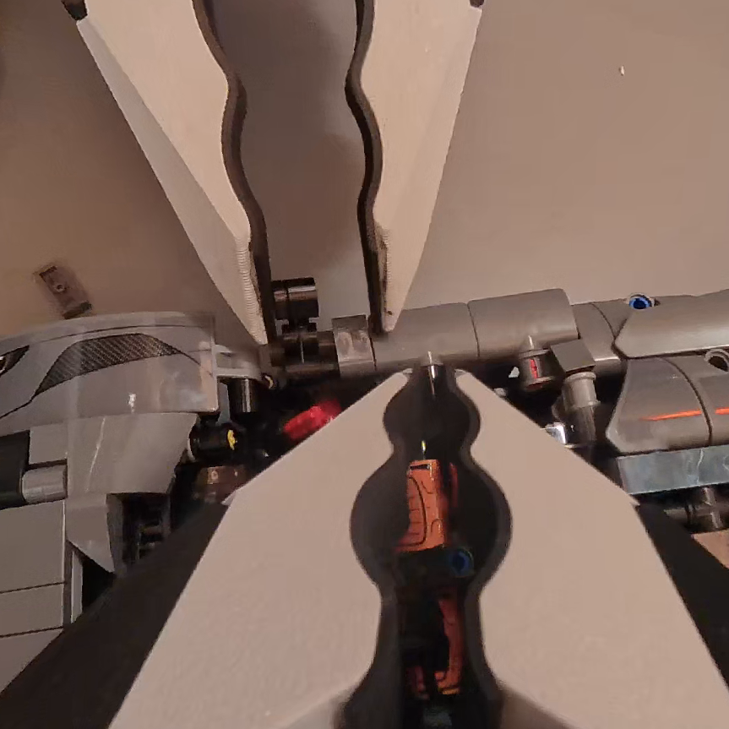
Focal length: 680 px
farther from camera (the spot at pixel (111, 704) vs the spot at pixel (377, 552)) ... the spot at pixel (377, 552)
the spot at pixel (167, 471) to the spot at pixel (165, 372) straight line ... 21 mm
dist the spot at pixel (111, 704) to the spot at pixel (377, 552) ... 42 mm
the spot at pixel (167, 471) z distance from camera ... 141 mm
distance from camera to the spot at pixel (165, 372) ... 149 mm
